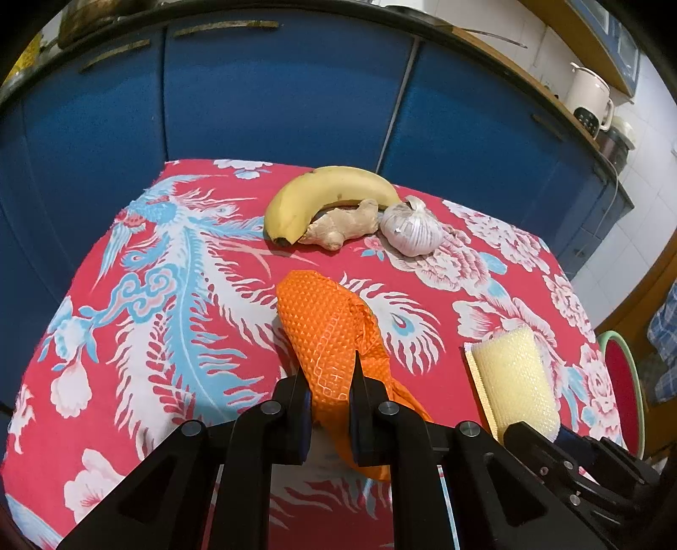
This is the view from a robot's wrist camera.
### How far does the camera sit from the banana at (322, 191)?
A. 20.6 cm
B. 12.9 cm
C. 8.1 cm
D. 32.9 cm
A

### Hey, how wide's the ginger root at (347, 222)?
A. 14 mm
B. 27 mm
B

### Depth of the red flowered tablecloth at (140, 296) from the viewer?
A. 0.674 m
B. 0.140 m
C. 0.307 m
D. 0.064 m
B

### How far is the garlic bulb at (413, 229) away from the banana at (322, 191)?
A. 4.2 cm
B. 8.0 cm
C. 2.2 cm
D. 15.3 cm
B

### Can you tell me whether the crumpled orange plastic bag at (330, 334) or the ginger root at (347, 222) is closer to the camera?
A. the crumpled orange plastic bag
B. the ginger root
A

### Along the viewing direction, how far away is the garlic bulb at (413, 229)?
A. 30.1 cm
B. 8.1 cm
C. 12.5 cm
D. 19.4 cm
D

